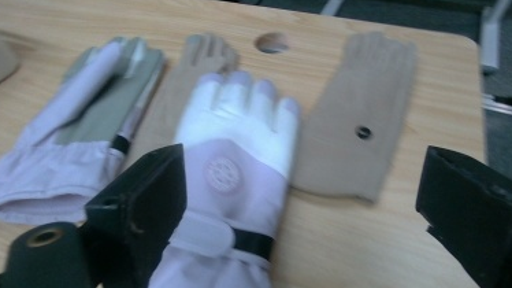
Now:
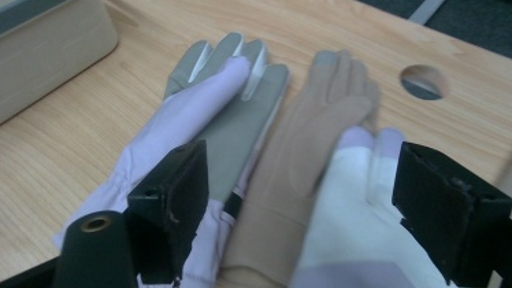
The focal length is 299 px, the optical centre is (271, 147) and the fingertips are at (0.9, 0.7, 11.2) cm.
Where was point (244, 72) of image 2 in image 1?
[116, 53]
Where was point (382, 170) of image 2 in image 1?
[225, 91]
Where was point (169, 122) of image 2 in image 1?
[59, 98]
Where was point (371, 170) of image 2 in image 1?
[218, 93]
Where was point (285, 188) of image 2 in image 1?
[163, 127]
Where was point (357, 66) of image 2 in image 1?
[217, 40]
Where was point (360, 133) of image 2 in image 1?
[211, 75]
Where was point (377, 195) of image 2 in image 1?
[218, 105]
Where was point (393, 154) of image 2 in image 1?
[237, 82]
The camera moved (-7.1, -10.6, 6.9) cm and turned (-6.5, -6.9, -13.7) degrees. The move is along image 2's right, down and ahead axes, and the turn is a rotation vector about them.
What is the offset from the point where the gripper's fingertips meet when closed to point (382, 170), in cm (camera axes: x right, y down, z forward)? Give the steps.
Same point in image 1: (225, 91)
Lens distortion: small
Without the rotation = (225, 91) rotated by (6.5, 6.9, 13.7) degrees = (279, 51)
Disparity in y = 51 − 170 = -119 px
Pixels from centre = 51 − 147 = -96 px
Depth = (focal length × move down − pixels from centre × move ahead) ÷ disparity = (299 × (-10.6) − (-96) × 6.9) ÷ (-119) = (-3169.4 − (-662.4)) ÷ (-119) = -2507 ÷ (-119) = 21.1 cm
Right of the camera = (x − centre x) × depth ÷ focal length = (382 − 271) × 21.1 ÷ 299 = 7.8 cm
Down from the camera = (y − centre y) × depth ÷ focal length = (170 − 147) × 21.1 ÷ 299 = 1.6 cm
From the fingertips = (right, down, depth) − fingertips = (7.8, 1.6, 21.1) − (0.9, 0.7, 11.2) = (6.9, 0.9, 9.9) cm
Between the fingers? no
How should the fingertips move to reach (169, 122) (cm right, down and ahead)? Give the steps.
Same point in image 1: (59, 98)
Lens distortion: small
Without the rotation = (59, 98) rotated by (6.5, 6.9, 13.7) degrees = (123, 24)
Disparity in y = 24 − 122 = -98 px
Pixels from centre = 24 − 147 = -123 px
Depth = (focal length × move down − pixels from centre × move ahead) ÷ disparity = (299 × (-10.6) − (-123) × 6.9) ÷ (-98) = (-3169.4 − (-848.7)) ÷ (-98) = -2320.7 ÷ (-98) = 23.7 cm
Right of the camera = (x − centre x) × depth ÷ focal length = (169 − 271) × 23.7 ÷ 299 = -8.1 cm
Down from the camera = (y − centre y) × depth ÷ focal length = (122 − 147) × 23.7 ÷ 299 = -2.0 cm
From the fingertips = (right, down, depth) − fingertips = (-8.1, -2.0, 23.7) − (0.9, 0.7, 11.2) = (-9.0, -2.7, 12.5) cm
Between the fingers? no
